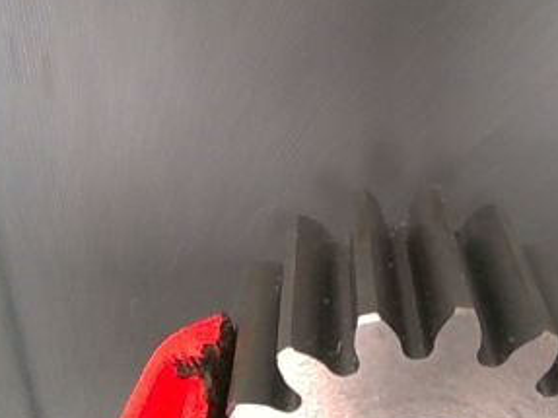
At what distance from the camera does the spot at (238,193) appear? Roughly 11.6 cm.
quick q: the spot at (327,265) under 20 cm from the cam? Yes.
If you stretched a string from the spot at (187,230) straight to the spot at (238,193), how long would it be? About 1.0 cm apart.
